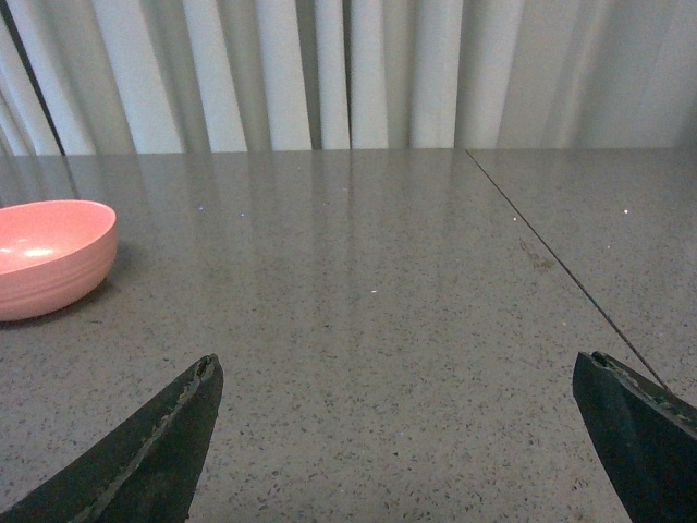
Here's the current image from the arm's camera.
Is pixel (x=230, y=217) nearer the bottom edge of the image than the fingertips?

No.

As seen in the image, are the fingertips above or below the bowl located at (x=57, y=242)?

In the image, the fingertips are below the bowl located at (x=57, y=242).

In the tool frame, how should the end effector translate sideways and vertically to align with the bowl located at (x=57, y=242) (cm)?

Go 27.1 cm to the left and 10.4 cm down.

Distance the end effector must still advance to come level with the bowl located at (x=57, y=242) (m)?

Still 0.267 m.

